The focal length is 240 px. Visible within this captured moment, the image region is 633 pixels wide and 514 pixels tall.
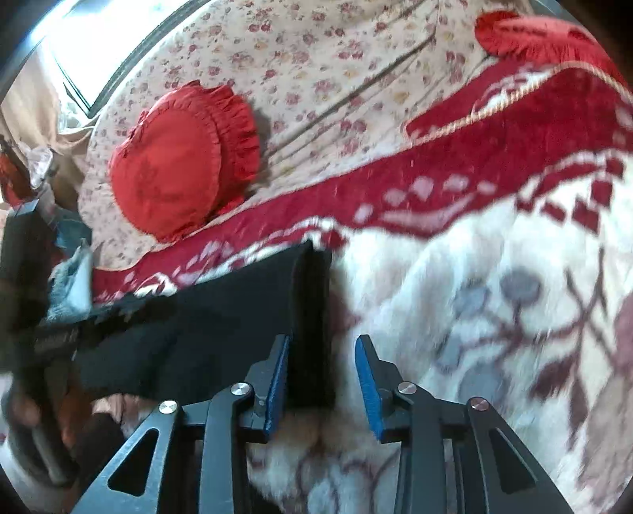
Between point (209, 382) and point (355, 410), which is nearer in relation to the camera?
point (355, 410)

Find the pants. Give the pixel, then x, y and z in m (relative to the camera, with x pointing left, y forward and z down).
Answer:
(218, 316), at (0.076, 0.173, 0.027)

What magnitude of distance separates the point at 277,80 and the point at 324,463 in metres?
0.578

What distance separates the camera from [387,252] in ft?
0.542

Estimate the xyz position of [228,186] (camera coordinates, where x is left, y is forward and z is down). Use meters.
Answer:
(0.171, 0.423, -0.182)

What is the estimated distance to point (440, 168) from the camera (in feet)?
0.620

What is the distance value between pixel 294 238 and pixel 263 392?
0.532ft

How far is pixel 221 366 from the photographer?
5.90 inches

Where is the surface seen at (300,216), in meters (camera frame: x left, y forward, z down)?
(0.017, 0.241, -0.065)

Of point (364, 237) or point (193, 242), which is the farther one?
point (193, 242)

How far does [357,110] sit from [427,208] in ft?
1.001

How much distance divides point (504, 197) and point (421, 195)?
0.071m

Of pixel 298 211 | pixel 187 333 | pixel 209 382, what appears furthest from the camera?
pixel 298 211

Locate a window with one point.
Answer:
[99, 44]

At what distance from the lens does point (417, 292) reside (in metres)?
0.141

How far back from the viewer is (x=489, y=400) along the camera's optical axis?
85 mm

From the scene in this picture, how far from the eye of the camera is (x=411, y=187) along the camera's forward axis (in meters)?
0.194

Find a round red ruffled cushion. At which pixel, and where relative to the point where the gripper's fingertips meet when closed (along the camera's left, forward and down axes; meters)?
(182, 158), offset (0.250, 0.229, -0.261)

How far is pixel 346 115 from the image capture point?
1.180 ft

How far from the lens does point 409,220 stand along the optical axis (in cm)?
17.2

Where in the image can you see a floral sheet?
(317, 59)
